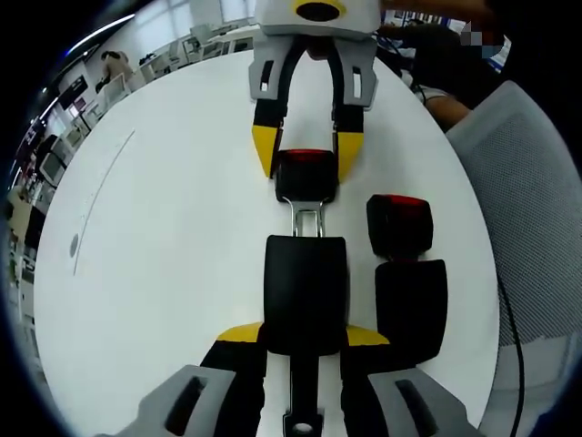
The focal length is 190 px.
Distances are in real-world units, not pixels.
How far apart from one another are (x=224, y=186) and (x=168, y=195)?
6.8cm

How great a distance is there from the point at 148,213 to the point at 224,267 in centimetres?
11.6

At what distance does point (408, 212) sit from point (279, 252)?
10.2cm

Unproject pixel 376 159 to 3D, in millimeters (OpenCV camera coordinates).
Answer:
(89, -82, 194)

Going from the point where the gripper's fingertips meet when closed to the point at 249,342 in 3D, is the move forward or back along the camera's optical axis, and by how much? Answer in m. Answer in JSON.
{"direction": "back", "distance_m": 0.031}

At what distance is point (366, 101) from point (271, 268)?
0.148 meters

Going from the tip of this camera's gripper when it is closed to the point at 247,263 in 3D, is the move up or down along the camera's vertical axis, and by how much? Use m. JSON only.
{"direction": "up", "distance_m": 0.034}

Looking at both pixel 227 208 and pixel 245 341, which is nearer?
pixel 245 341

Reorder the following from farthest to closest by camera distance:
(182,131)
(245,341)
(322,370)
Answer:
(182,131)
(322,370)
(245,341)

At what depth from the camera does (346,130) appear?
141mm

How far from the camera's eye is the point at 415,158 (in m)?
0.200

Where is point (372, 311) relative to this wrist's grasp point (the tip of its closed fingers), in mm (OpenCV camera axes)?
(56, 5, 22)

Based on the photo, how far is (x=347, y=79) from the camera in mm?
116

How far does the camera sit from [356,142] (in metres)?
0.145

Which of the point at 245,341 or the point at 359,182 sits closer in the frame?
the point at 245,341

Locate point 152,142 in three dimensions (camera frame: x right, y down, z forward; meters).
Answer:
(-0.225, -0.139, 0.212)

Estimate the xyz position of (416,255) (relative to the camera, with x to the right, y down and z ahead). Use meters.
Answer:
(0.096, 0.018, 0.134)

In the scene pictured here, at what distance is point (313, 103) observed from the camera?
0.234 m

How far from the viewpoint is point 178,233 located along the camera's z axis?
0.159m

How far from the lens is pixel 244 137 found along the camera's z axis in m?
0.203

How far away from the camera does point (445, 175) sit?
0.637ft

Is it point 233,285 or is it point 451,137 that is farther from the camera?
point 451,137

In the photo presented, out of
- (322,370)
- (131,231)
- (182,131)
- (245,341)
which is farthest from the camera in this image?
(182,131)

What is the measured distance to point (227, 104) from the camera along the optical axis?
0.236m

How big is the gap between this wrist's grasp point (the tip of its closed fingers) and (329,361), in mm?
46

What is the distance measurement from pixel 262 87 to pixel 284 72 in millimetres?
23

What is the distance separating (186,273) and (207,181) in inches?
3.72
